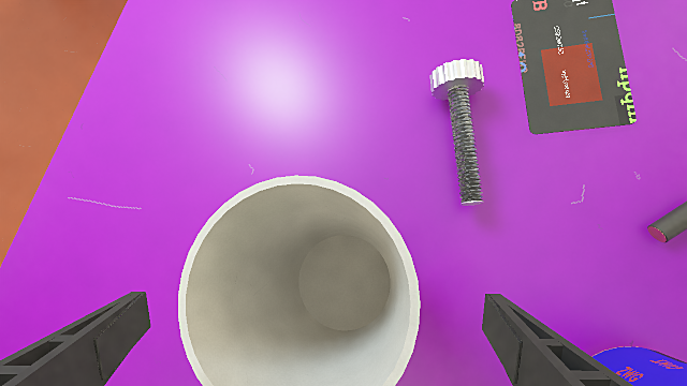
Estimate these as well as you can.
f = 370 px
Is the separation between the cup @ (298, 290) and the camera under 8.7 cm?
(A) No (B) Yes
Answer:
(A) No
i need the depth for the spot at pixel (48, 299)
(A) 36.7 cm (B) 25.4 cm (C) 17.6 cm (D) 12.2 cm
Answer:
(B) 25.4 cm
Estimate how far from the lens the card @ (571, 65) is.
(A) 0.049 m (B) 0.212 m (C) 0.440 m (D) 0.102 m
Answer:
(B) 0.212 m
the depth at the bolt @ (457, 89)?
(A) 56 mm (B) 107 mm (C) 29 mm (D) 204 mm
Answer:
(D) 204 mm
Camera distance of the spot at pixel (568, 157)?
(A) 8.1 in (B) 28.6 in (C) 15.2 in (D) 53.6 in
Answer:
(A) 8.1 in
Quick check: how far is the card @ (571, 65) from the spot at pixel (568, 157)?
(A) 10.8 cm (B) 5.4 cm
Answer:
(B) 5.4 cm
